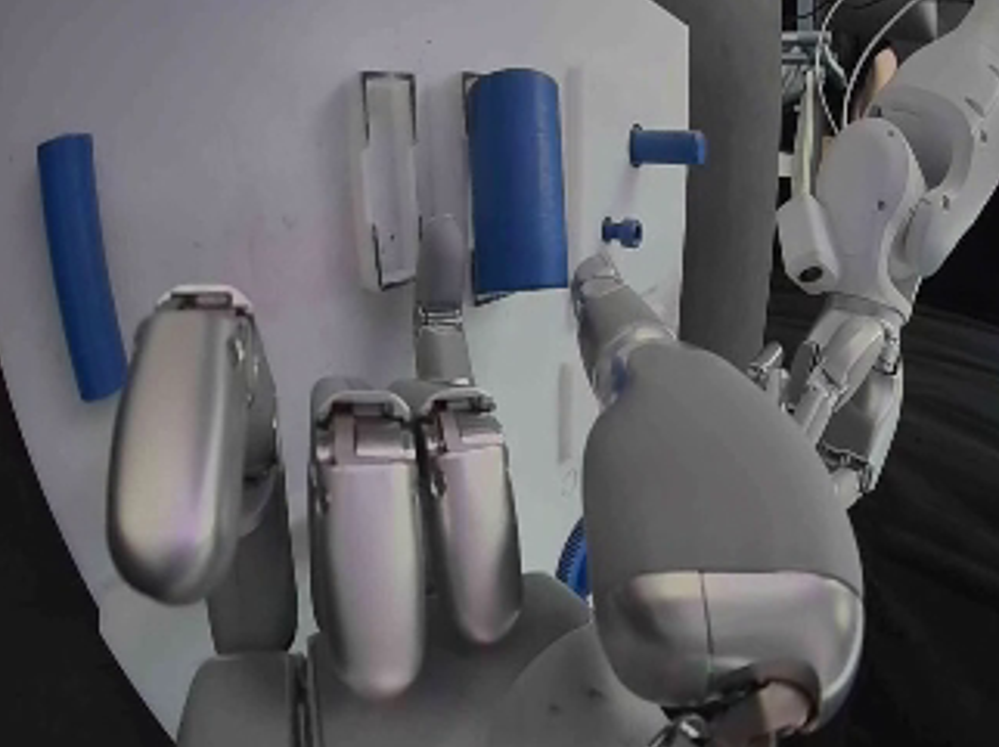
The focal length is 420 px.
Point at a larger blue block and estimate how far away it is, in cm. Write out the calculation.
Location: (519, 181)
Edges: (472, 186), (561, 183)
Apparent span = √((561 − 472)² + (186 − 183)²) = 89 px
Actual span ≈ 2.9 cm
Distance = focal length × actual span / apparent span = 420 × 2.9 / 89 = 13.7 cm
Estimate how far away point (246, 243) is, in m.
0.108
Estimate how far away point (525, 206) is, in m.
0.127
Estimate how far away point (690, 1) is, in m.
0.284
